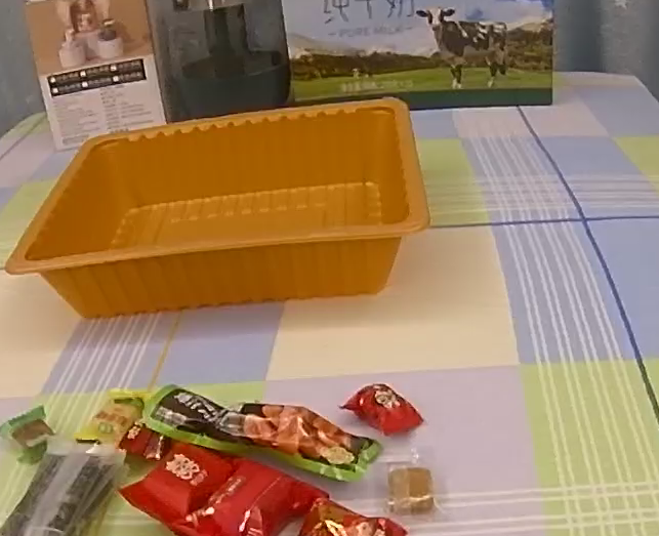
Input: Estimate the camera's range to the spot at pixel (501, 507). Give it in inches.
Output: 13.5 in.
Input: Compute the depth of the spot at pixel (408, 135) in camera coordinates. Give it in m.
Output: 0.571 m.
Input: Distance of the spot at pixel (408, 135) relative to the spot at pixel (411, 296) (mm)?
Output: 135 mm.
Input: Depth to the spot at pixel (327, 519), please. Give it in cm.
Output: 32.4 cm.
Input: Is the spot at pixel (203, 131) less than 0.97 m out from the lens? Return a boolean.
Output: True
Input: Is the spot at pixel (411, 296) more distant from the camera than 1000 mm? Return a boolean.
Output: False
